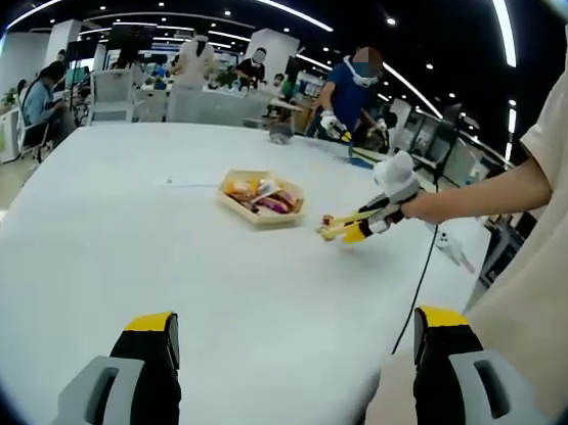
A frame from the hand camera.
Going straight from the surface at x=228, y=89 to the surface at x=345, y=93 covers 7 feet.
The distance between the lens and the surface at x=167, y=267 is 1 foot.
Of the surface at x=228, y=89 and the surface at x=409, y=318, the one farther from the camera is the surface at x=228, y=89.
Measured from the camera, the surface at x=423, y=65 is 11 feet away.
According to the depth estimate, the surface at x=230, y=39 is 16 feet from the camera.
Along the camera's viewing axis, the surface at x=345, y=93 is 4 feet out.
